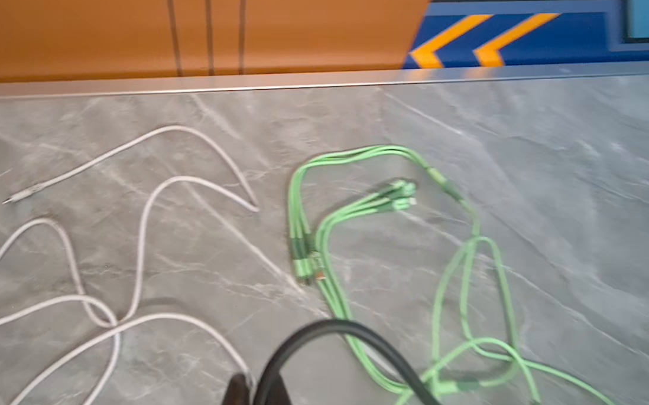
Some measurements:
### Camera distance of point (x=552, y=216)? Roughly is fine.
about 42 cm

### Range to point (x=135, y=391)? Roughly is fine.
about 27 cm

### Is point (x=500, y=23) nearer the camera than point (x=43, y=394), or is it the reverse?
point (x=43, y=394)

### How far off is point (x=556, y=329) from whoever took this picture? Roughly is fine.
about 37 cm

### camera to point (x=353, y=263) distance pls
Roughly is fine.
about 35 cm

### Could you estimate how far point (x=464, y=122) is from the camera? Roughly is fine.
about 46 cm

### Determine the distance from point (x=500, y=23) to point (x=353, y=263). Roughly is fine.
about 33 cm

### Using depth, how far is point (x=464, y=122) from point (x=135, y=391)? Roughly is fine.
about 40 cm

